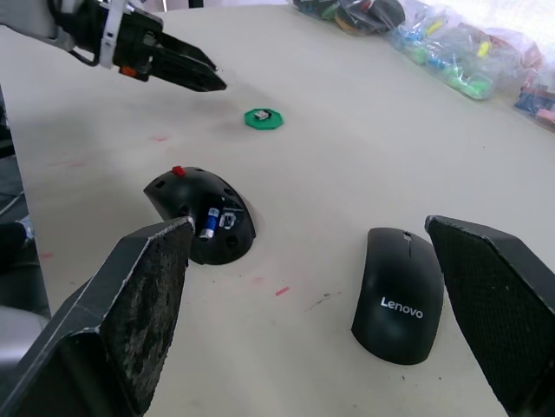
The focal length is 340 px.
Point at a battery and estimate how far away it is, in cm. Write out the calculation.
Position in the image: (206, 234)
Edge pixels: (204, 239), (216, 209)
Apparent size = √((216 - 204)² + (239 - 209)²) = 32 px
Actual size ≈ 2.5 cm
Distance = focal length × actual size / apparent size = 340 × 2.5 / 32 = 26.6 cm
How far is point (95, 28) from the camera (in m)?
0.299
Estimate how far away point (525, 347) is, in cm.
6.3
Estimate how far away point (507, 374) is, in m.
0.068
